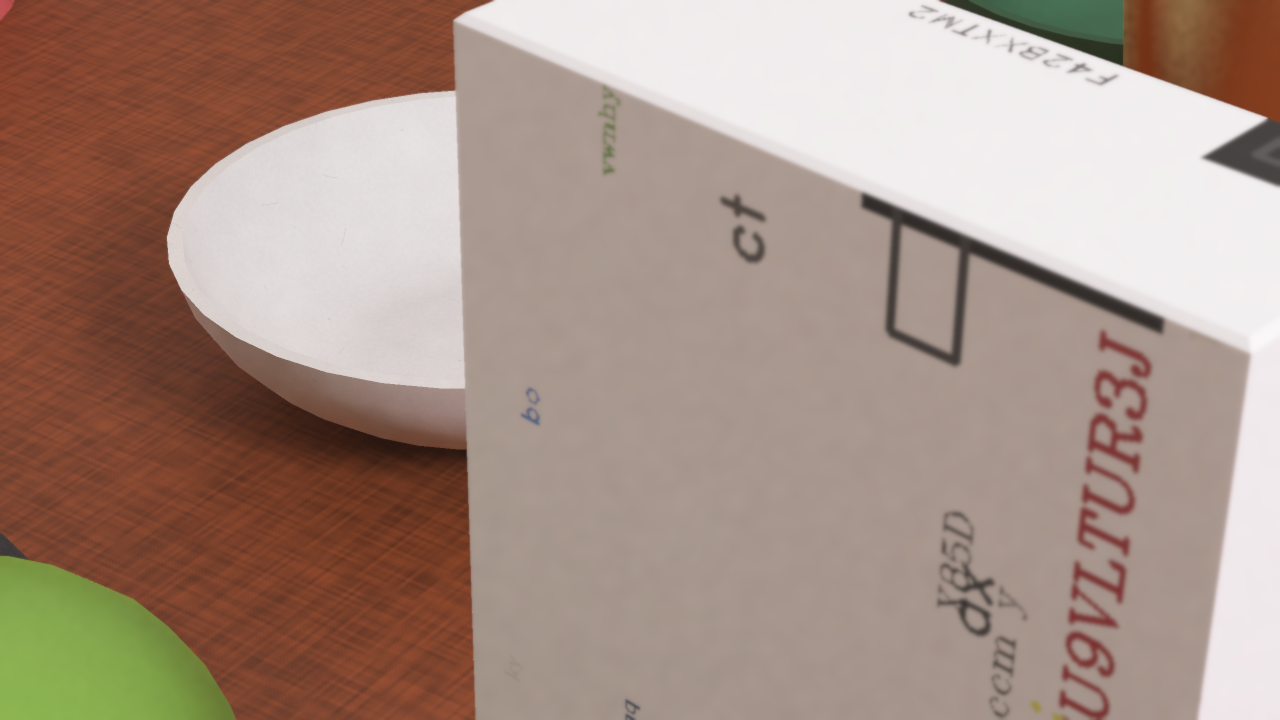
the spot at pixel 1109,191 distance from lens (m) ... 0.225
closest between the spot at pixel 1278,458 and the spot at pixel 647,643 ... spot at pixel 1278,458
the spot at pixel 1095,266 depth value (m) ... 0.214
